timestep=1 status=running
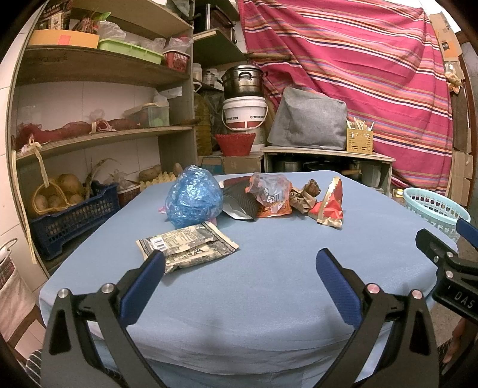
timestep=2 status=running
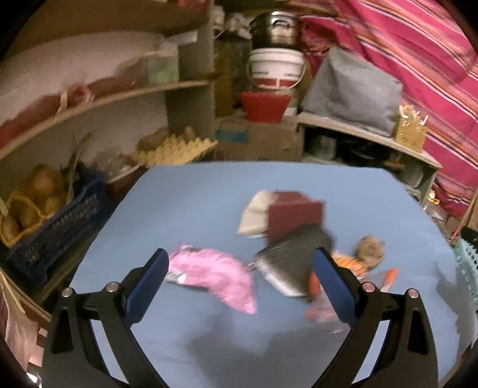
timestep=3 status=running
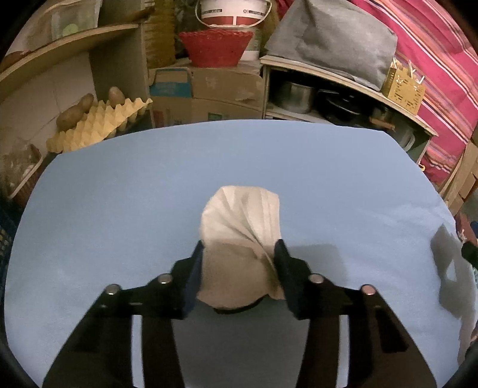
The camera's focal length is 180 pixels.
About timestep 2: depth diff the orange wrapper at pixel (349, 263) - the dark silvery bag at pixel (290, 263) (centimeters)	2.6
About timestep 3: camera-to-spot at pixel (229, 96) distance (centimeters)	44.5
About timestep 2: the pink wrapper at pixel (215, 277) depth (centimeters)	17.6
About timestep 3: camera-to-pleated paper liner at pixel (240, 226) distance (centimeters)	12.2
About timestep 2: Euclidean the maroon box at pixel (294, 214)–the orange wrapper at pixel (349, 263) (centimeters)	10.2
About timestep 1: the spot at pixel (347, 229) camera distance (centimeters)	27.1
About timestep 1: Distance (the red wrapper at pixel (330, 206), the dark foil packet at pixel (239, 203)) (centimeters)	16.0
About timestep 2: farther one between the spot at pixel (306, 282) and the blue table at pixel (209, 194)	blue table at pixel (209, 194)
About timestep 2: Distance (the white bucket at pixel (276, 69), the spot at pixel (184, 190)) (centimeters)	77.4
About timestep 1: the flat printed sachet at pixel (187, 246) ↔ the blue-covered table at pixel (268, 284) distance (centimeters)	12.3
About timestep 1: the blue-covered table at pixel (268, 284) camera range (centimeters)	18.6
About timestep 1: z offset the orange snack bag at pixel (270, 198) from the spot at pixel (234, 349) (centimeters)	22.6
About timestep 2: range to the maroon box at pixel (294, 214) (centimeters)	24.1
